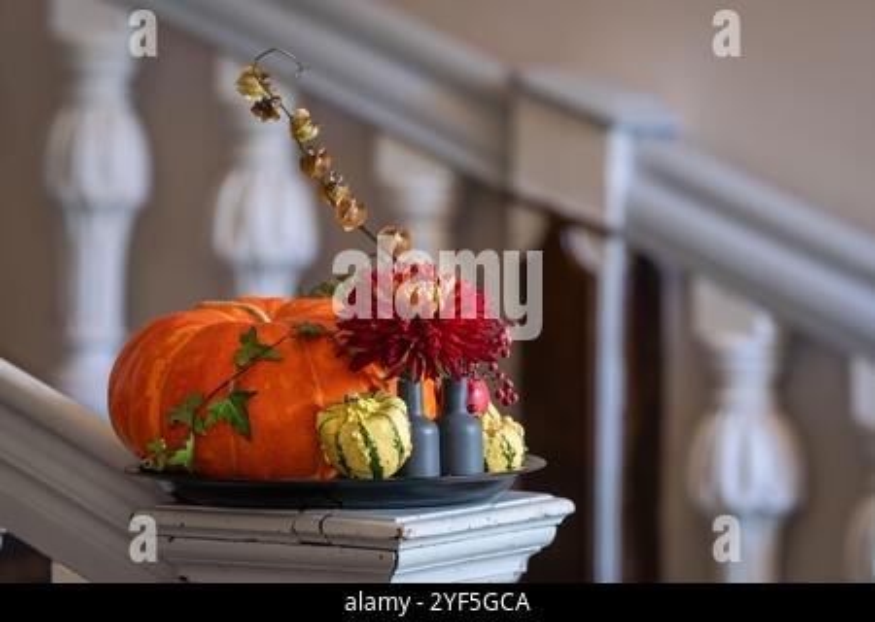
Q1. What distance separates the orange pumpkin from the camera?
A1. 294 centimeters

Q2. Let me know the depth of the black metal tray.
A2. 283 centimeters

Q3. How long would a straight line from the orange pumpkin near [210, 364] to the striped gourd near [366, 436] be?
A3. 20 centimeters

Q4. Which one is more in the foreground, the striped gourd near [366, 436] or the surface at [80, 284]?
A4. the striped gourd near [366, 436]

Q5. The black metal tray near [339, 490] to the surface at [80, 284], how far?
A5. 124 centimeters

Q6. How far from the camera would you say the dried seed pod stem near [304, 140] is?
A6. 300 centimeters

